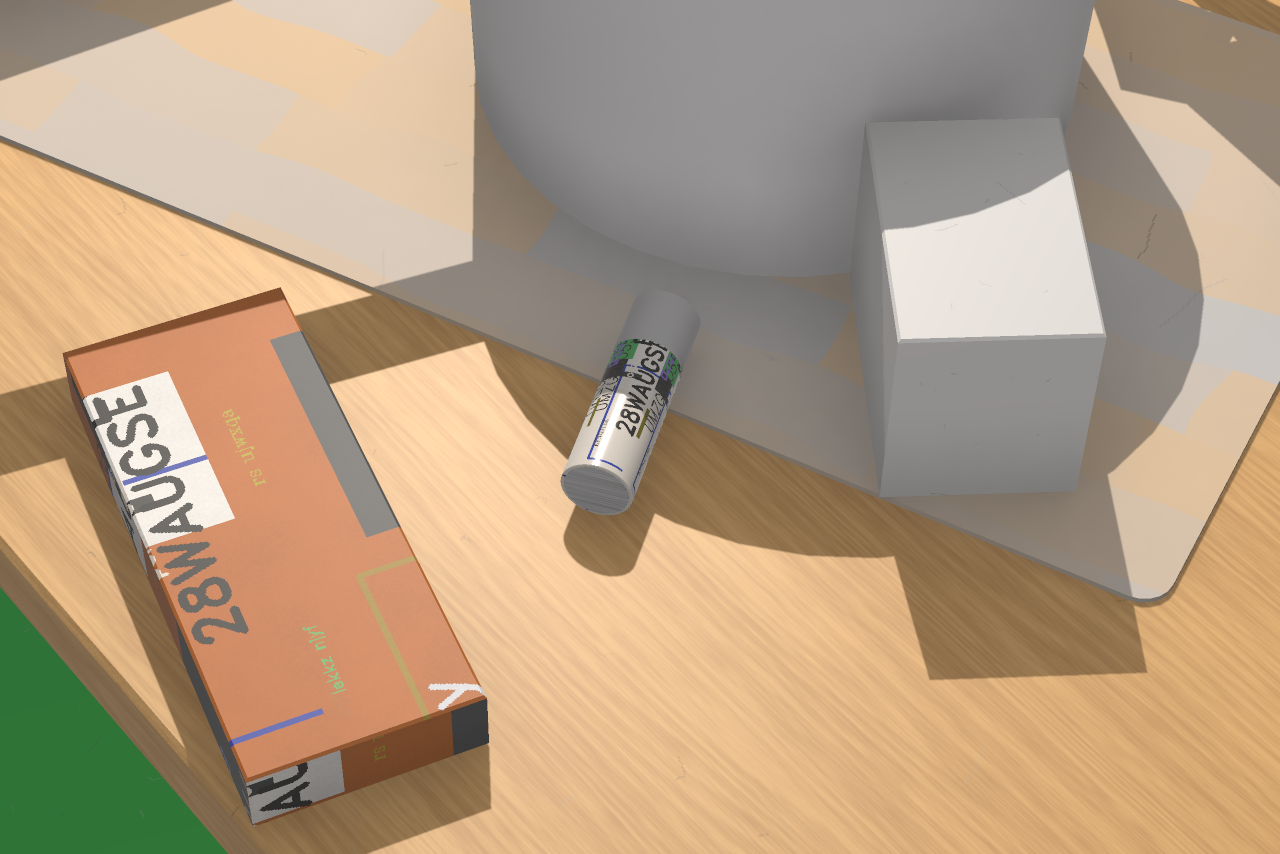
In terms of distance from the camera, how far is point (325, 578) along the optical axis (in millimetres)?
774

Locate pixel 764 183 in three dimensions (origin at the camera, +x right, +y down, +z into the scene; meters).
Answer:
(0.036, -0.071, 0.846)

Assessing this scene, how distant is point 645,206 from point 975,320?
13.2cm

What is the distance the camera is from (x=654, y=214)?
0.87 metres

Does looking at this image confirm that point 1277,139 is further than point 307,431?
Yes

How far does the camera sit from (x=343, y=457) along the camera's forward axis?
0.80 m

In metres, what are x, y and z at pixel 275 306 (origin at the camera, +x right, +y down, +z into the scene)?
(-0.105, -0.035, 0.839)

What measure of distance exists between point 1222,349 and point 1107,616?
0.353ft

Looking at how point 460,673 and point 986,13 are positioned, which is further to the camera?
point 986,13

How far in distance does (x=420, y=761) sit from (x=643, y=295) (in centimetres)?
16.4

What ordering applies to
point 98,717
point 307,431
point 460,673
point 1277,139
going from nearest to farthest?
point 460,673
point 307,431
point 1277,139
point 98,717

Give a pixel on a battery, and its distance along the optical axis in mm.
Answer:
[631, 403], 815 mm

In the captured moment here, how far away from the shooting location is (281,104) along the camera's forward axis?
924 mm

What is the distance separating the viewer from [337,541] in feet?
2.57

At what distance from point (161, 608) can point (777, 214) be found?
0.704 ft

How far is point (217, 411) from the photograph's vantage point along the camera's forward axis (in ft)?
2.66

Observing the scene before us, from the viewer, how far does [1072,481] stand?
81.9 cm

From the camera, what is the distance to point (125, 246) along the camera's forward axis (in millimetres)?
884
